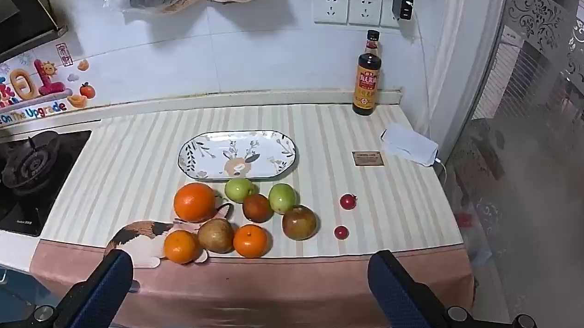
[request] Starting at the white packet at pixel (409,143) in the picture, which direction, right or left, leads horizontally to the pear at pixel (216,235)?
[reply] left
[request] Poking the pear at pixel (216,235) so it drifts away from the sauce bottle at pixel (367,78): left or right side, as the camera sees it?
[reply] right
